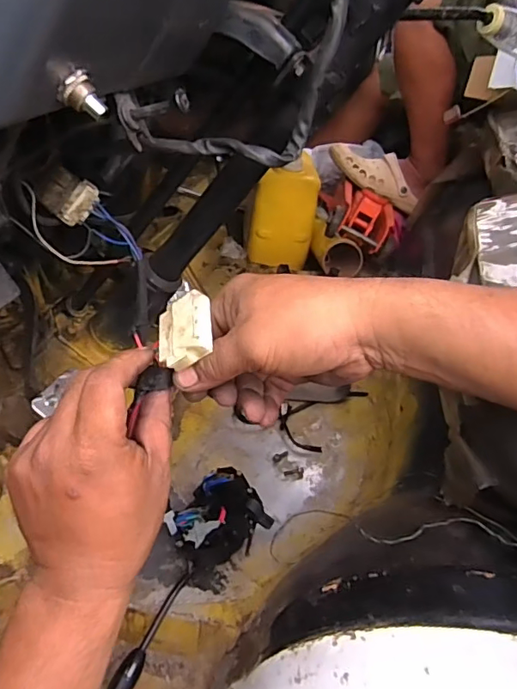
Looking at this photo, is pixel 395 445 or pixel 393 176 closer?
pixel 395 445

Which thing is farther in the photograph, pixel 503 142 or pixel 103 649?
pixel 503 142

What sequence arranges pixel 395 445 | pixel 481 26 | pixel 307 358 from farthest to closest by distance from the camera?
pixel 395 445, pixel 481 26, pixel 307 358

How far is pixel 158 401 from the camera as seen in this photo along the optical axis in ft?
1.12

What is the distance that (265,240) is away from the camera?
1148 millimetres

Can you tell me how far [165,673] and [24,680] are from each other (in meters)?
0.34

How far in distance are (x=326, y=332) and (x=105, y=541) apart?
172 mm

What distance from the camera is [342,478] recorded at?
719 mm

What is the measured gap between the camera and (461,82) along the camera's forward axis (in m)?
0.97

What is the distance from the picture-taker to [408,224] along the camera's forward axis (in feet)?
3.82

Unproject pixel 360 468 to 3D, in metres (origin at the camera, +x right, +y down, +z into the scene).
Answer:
(0.148, 0.179, 0.744)

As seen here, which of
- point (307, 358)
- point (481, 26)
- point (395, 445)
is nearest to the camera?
point (307, 358)

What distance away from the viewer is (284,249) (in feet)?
3.83

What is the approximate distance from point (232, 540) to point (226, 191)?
381 mm

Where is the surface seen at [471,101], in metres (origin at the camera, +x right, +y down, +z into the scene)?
(0.411, -0.468, 0.954)

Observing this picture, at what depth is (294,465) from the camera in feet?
2.46

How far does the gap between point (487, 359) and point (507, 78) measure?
0.76 meters

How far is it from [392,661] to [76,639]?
19.1 centimetres

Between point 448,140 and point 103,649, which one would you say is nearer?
point 103,649

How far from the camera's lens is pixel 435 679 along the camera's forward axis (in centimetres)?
30.9

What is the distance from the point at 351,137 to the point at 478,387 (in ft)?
4.24

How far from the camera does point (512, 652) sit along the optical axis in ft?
1.01

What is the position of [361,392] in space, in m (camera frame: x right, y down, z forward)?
(0.175, 0.079, 0.859)
